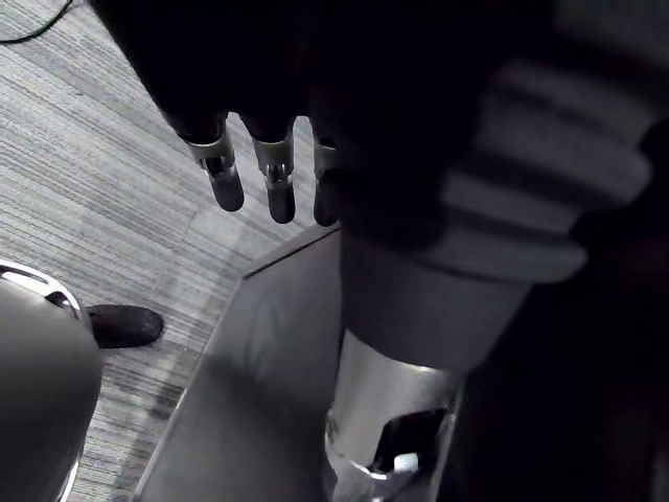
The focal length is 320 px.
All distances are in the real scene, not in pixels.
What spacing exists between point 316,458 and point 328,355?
0.037 m

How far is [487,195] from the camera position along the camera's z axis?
48 mm

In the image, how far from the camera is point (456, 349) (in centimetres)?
6.0

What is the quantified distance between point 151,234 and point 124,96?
23.8cm

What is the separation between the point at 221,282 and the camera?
577 mm

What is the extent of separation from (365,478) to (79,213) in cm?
60.6

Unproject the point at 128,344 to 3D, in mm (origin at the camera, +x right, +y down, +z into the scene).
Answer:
(-340, 133, 496)

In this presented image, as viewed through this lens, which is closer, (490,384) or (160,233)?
(490,384)

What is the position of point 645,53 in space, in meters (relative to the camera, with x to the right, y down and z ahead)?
(0.036, -0.025, 0.037)

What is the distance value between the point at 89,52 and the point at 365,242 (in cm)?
71.2

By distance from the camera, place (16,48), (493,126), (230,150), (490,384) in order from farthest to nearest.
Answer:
1. (16,48)
2. (230,150)
3. (490,384)
4. (493,126)

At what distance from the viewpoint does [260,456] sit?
14.1 cm

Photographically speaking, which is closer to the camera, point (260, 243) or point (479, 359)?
point (479, 359)

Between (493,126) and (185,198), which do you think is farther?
(185,198)

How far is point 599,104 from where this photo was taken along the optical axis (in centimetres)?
4.2

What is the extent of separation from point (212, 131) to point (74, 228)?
53.8 centimetres

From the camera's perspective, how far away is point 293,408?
0.136m

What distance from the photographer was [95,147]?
51.1 cm

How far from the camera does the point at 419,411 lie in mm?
68

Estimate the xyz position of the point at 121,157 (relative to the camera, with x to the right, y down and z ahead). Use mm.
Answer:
(-372, -171, 526)

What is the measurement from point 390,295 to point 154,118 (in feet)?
2.134

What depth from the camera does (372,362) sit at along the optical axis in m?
0.068

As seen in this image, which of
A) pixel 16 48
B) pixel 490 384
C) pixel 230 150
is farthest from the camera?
pixel 16 48
